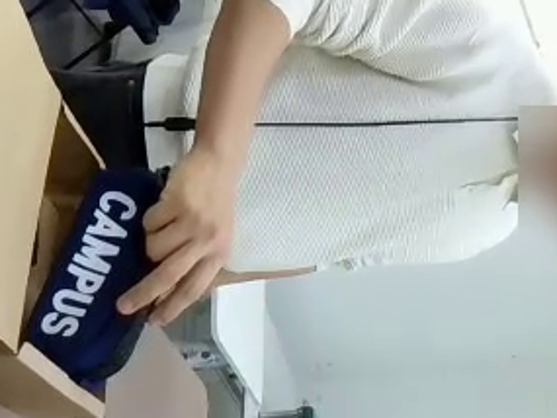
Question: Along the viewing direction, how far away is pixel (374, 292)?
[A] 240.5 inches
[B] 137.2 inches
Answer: B

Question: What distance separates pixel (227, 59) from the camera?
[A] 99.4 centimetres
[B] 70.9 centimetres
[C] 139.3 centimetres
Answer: B

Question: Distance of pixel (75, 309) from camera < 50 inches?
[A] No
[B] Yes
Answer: B

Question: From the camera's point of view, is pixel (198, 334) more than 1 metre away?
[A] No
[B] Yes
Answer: B

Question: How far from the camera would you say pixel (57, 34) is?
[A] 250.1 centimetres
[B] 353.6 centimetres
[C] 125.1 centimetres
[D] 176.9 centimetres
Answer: A

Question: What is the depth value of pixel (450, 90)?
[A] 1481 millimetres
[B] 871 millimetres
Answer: B

